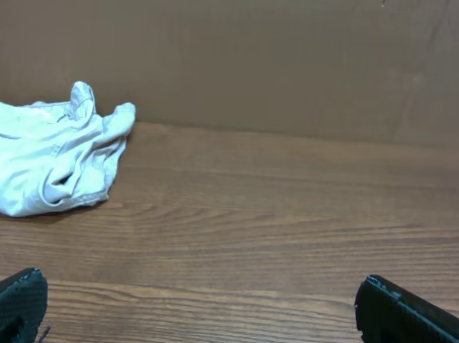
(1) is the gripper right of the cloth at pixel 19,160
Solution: yes
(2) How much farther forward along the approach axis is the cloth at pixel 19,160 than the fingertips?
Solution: Roughly 0.277 meters ahead of the tips.
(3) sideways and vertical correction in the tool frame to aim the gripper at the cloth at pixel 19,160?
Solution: Go 0.218 meters left and 0.085 meters down.
